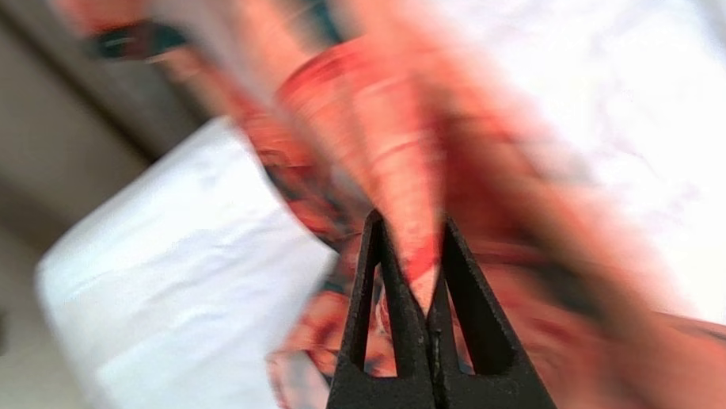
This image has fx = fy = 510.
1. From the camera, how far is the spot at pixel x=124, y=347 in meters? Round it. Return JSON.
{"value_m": 0.72}
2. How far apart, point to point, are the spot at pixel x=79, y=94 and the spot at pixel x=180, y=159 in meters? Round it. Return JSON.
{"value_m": 0.49}
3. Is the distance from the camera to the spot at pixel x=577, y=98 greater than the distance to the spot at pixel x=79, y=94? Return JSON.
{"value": false}
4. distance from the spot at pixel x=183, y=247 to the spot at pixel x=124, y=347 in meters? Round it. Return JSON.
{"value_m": 0.16}
